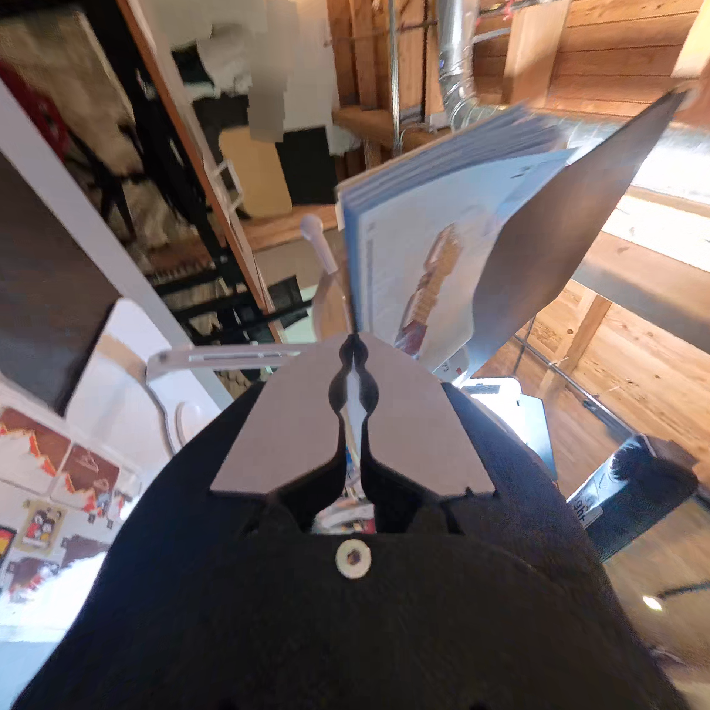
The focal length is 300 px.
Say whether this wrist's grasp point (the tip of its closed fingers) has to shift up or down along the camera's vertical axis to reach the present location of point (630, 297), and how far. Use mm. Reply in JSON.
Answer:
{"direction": "up", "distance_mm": 271}

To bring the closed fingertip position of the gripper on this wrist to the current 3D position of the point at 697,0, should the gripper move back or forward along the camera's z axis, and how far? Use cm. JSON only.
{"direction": "forward", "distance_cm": 145.2}

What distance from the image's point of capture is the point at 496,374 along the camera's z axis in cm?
460.9

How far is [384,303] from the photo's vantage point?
16.6 centimetres

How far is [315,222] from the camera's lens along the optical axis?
153 mm

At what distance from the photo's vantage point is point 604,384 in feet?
9.61

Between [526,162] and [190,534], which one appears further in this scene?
[526,162]

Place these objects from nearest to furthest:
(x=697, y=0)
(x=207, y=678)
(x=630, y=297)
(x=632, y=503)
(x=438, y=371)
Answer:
(x=207, y=678)
(x=632, y=503)
(x=438, y=371)
(x=630, y=297)
(x=697, y=0)

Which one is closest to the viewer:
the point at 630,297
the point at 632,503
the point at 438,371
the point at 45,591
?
the point at 45,591

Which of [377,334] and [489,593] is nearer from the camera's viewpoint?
[489,593]

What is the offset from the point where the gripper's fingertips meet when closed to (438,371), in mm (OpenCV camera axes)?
(81, 24, 143)

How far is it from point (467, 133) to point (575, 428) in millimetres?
4262

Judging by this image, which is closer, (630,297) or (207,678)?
(207,678)

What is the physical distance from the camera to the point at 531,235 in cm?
26.1

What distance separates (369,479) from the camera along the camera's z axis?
7.2 centimetres

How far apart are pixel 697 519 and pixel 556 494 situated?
157.95 inches

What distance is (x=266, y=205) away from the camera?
1.40 m

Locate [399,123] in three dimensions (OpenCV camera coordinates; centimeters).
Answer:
(58.9, -303.9, 390.8)

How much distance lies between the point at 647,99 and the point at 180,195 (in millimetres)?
2859

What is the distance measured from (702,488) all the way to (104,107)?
226.61 inches

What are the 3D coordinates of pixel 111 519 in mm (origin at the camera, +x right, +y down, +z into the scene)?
(-131, 89, 161)

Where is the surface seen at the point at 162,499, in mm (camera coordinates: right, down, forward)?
(-40, 30, 62)

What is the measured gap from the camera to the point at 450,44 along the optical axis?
2.27 m

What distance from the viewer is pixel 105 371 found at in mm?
194

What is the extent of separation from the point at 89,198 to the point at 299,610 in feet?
7.87

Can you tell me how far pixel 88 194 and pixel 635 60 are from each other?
11.296 ft

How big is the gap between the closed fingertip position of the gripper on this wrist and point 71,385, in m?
0.16
